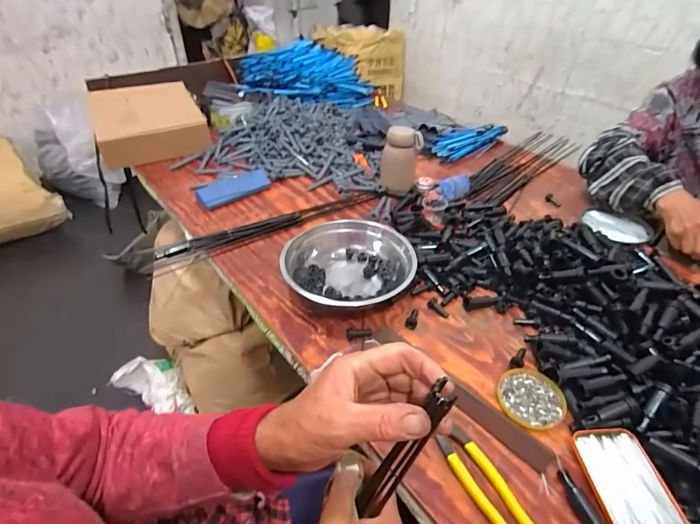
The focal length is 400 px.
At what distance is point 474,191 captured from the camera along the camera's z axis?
0.933m

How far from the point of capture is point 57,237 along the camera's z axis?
6.776 feet

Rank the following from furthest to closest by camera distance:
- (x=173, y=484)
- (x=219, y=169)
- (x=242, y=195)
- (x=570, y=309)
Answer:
(x=219, y=169), (x=242, y=195), (x=570, y=309), (x=173, y=484)

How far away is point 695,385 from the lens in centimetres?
49.9

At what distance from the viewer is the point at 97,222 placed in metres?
2.187

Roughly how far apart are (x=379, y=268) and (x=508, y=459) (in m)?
0.362

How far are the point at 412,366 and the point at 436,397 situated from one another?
37 millimetres

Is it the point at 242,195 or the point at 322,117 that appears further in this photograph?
the point at 322,117

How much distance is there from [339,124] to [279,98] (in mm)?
236

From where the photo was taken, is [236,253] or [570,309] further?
[236,253]

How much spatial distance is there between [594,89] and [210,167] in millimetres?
1652

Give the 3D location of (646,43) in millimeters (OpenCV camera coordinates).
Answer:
(1105, -817, 1480)

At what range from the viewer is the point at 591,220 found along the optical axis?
2.843 feet

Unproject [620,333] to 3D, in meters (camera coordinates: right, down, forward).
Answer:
(0.395, 0.104, 0.579)

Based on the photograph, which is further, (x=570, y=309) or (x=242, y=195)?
(x=242, y=195)

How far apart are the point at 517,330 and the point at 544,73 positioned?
169.5 cm

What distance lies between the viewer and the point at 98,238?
2.077 metres

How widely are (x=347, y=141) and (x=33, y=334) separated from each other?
156.7 centimetres

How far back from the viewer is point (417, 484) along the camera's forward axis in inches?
17.83

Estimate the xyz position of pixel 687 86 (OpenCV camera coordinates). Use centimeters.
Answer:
(78.0, -40.6, 91.7)

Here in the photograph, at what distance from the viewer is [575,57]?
1.704m

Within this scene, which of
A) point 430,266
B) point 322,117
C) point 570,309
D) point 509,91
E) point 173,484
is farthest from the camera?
point 509,91

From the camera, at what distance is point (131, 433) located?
0.354 metres
